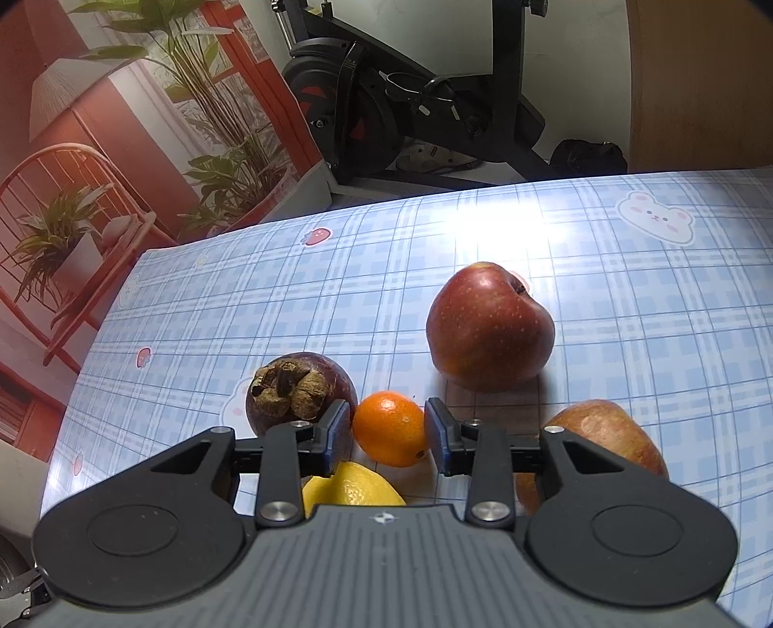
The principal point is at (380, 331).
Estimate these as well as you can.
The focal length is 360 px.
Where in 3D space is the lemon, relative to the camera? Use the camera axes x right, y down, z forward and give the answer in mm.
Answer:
(-12, 68, 140)
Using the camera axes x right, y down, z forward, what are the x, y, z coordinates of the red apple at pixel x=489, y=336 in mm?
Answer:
(46, 7, 154)
